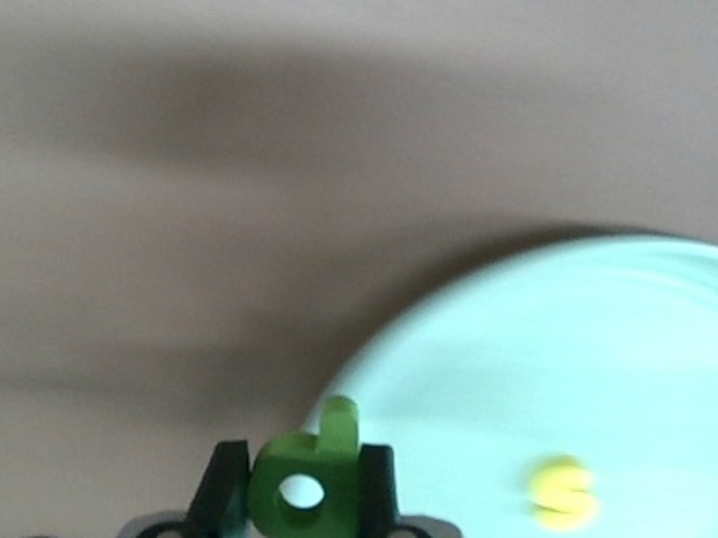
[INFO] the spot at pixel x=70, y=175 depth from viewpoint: 8 inches
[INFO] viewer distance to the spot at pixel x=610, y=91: 8 inches
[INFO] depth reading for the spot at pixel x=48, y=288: 8 inches
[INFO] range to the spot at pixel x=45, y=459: 9 inches
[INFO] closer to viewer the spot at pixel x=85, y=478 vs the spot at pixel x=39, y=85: the spot at pixel x=39, y=85
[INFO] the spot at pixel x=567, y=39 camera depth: 8 inches
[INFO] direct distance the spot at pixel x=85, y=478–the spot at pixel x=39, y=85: 5 inches
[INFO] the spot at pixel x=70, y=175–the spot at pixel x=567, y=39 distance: 6 inches
